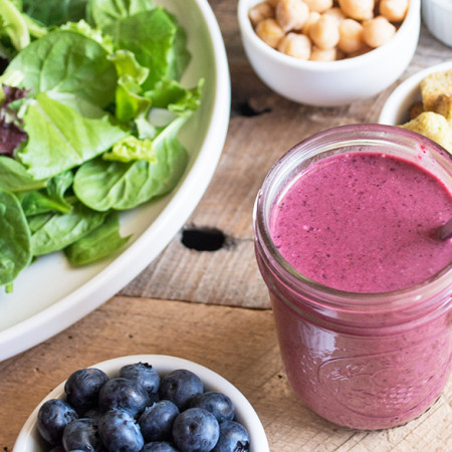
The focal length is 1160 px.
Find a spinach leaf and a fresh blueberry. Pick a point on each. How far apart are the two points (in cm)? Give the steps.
Spinach leaf: pixel (133, 175), depth ≈ 43.7 cm
Fresh blueberry: pixel (123, 396), depth ≈ 35.4 cm
Gap in the image plane ≈ 7.1 cm
Depth gap = 43.7 − 35.4 = 8.3 cm
Total distance = √(gap in the image plane² + depth gap²) = √(7.1² + 8.3²) = 10.9 cm
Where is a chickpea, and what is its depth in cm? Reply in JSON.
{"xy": [295, 45], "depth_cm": 44.0}
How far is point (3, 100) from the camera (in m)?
0.44
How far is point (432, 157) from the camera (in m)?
0.35
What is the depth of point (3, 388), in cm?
40.5
